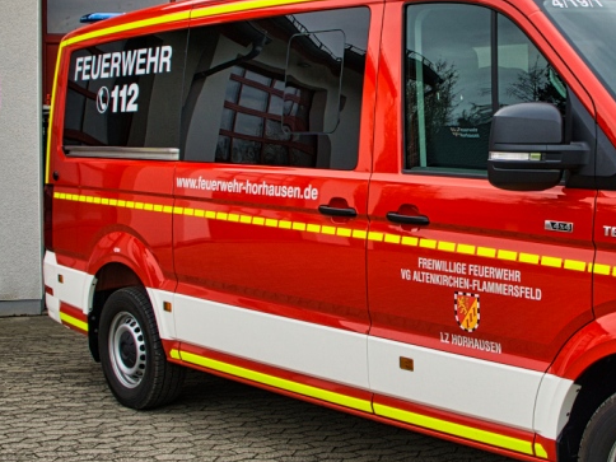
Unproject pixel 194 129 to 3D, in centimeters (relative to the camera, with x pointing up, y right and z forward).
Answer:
(55, -60, 571)

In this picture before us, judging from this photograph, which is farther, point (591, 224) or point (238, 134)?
point (238, 134)

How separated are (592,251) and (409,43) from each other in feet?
4.30

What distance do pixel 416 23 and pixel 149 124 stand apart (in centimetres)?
224

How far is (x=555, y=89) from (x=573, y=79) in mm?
92

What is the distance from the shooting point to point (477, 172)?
402cm

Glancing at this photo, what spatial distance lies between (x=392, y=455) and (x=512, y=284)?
1665mm

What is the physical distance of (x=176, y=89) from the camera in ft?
19.3

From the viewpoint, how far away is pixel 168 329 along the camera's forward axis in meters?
5.95

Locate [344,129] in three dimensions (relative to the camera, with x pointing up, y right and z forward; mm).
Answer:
(457, 165, 4659)

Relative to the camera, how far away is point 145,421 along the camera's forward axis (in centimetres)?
610

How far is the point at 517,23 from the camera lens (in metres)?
3.88

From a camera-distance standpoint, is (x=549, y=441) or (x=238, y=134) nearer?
(x=549, y=441)

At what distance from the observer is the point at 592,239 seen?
3556mm

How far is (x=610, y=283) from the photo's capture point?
11.5 feet

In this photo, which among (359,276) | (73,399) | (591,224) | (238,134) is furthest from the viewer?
(73,399)

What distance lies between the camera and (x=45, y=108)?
974cm

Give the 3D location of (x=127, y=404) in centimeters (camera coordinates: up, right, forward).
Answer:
(-100, -103, 641)

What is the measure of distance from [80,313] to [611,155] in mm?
4175

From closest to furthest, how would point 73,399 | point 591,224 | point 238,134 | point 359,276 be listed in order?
point 591,224 < point 359,276 < point 238,134 < point 73,399

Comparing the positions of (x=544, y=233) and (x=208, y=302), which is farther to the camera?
(x=208, y=302)

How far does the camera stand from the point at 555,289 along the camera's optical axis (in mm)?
3679

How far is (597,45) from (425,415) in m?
1.65
